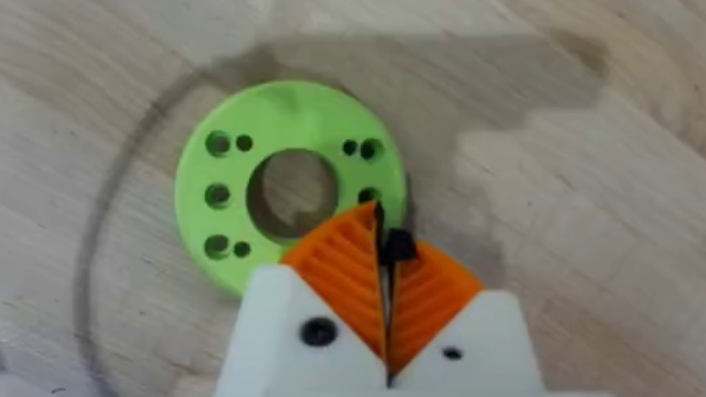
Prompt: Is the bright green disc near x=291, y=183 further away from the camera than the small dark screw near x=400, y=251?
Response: Yes

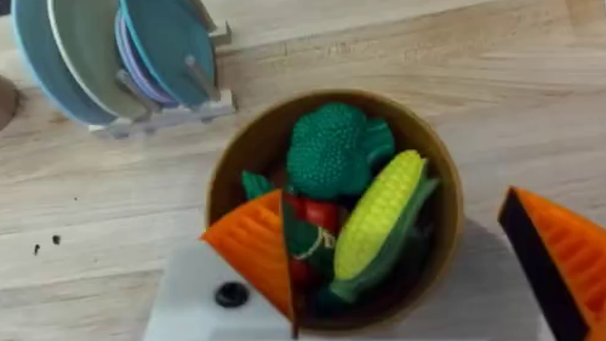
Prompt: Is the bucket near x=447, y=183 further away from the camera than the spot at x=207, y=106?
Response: No

